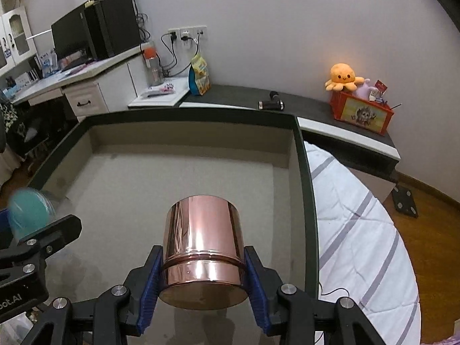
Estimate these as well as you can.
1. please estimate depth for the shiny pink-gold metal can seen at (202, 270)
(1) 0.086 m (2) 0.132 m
1
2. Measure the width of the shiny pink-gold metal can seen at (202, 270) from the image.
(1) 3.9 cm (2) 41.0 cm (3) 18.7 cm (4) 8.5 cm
1
